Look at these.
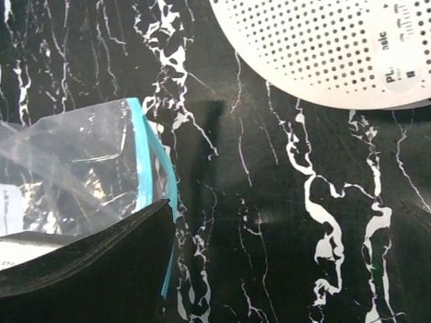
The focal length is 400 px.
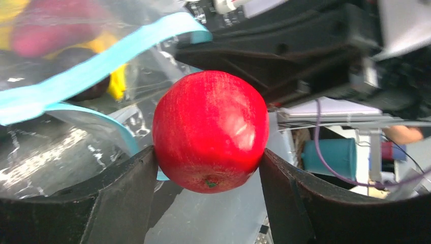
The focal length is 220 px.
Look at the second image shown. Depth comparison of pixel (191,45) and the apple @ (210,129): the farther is pixel (191,45).
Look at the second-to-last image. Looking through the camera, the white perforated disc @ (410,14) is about 17.2 centimeters away.
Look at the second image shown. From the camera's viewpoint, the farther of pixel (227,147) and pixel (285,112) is pixel (285,112).
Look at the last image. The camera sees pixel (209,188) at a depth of 13.8 centimeters.
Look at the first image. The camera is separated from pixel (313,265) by 29.1 centimeters.
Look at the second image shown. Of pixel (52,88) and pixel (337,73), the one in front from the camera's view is pixel (52,88).
